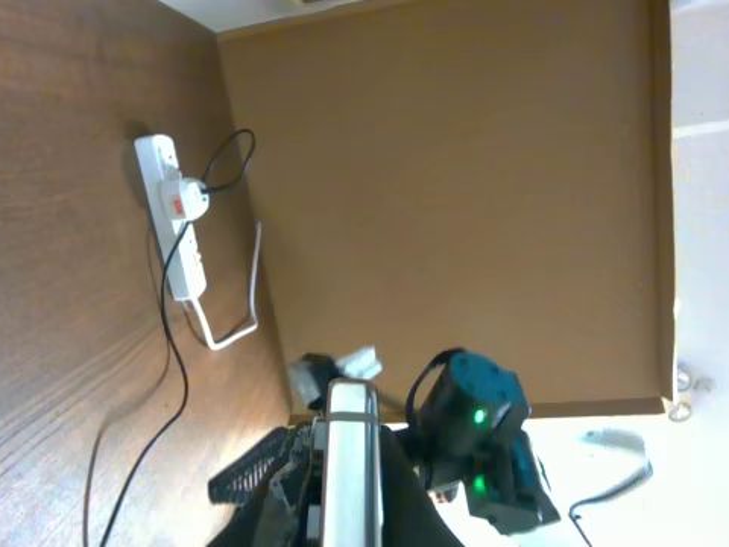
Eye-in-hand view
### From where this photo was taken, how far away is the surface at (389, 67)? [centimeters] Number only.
90.7

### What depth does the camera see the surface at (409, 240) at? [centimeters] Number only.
98.2

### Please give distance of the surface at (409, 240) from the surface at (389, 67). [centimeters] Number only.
32.5

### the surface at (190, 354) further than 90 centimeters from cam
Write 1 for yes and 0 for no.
0

